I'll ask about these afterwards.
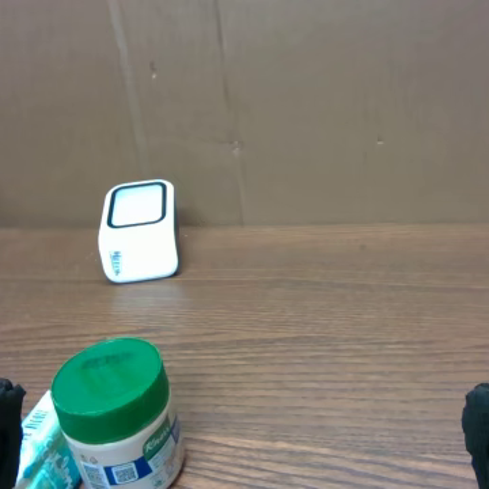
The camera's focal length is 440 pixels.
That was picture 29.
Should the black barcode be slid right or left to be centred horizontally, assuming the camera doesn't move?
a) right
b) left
a
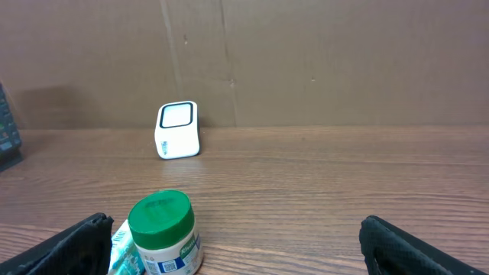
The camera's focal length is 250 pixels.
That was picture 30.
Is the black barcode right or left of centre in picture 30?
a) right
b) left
b
